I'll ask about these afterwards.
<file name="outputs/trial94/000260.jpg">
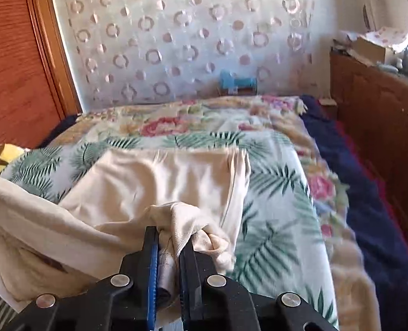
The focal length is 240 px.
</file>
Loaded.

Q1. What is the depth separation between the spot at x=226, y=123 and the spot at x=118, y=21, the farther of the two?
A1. About 0.60 metres.

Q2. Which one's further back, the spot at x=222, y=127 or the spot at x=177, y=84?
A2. The spot at x=177, y=84.

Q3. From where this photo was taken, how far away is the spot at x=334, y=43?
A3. About 1.69 metres.

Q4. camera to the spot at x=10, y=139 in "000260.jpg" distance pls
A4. About 0.90 metres.

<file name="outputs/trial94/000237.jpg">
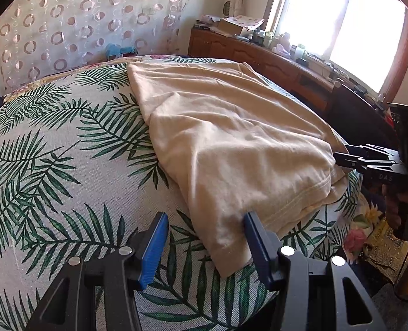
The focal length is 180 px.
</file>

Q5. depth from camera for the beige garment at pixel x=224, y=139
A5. About 0.16 metres.

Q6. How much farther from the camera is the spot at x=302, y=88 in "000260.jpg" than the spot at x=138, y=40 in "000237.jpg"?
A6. 0.44 metres.

